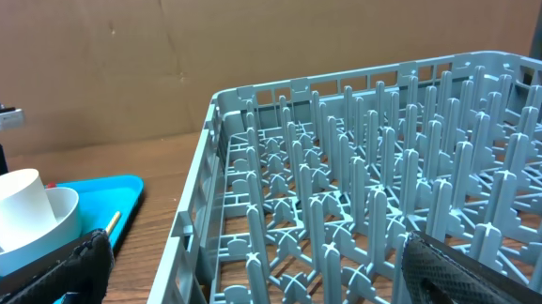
**Question:** Looking at the gripper, is the cup near x=7, y=205 off to its left or its right?
A. right
B. left
**Answer:** B.

**Question:** Tell me how much farther the gripper must advance to line up with the cup near x=7, y=205.
A. 34 centimetres
B. 19 centimetres
**Answer:** B.

